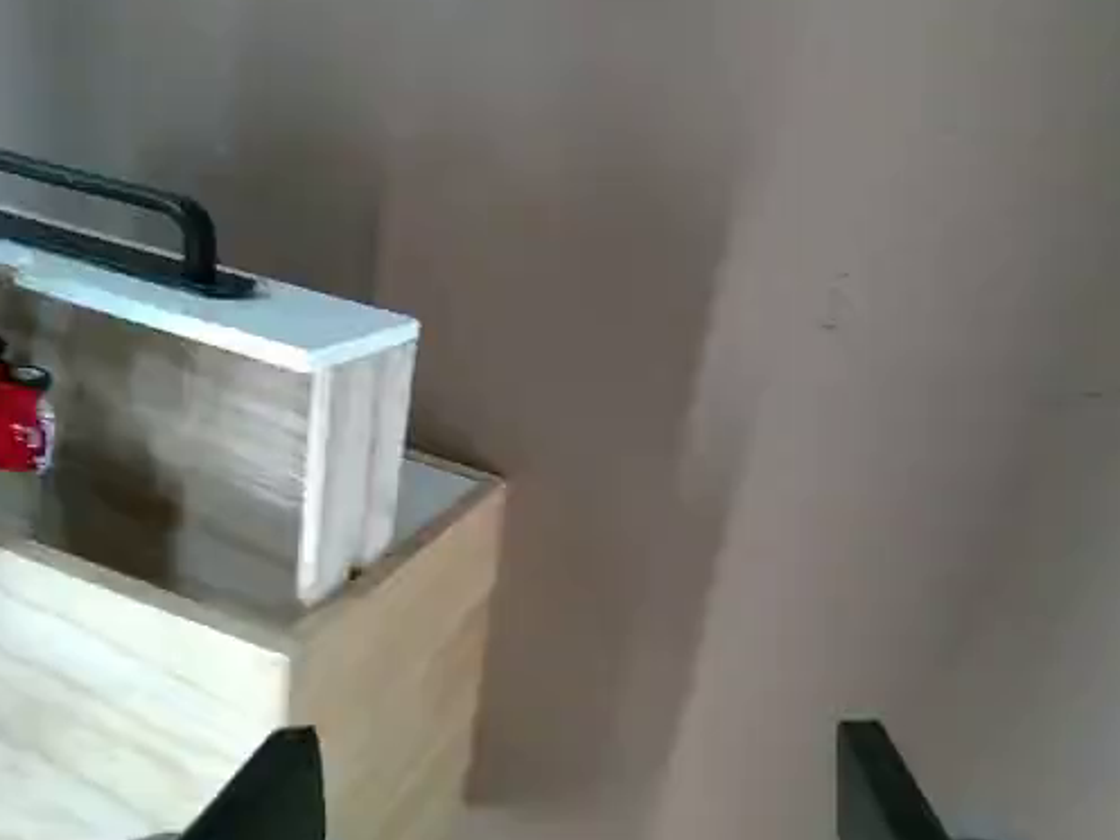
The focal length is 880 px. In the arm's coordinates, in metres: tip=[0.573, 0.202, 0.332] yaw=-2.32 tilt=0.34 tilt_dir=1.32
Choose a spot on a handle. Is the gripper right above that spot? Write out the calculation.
Handle: pixel (197, 272)
Going straight down, the gripper lands at: (805, 361)
Error right in the picture: about -0.237 m
Error up in the picture: about 0.057 m
Picture right, in the arm's axes = (cos(yaw), sin(yaw)) = (cos(-2.32), sin(-2.32)) = (-0.681, -0.732)
Picture up, in the arm's axes = (-sin(yaw), cos(yaw)) = (0.732, -0.681)
Move = error right * picture right + error up * picture up = -0.237 * (-0.681, -0.732) + 0.057 * (0.732, -0.681) = (0.203, 0.135) m
New position = tip + move = (0.573, 0.202) + (0.203, 0.135) = (0.776, 0.337) m
Distance to move = sqrt(0.203^2 + 0.135^2) = 0.244 m
Lined up (within 0.02 m)? 0.244 >= 0.02, so no
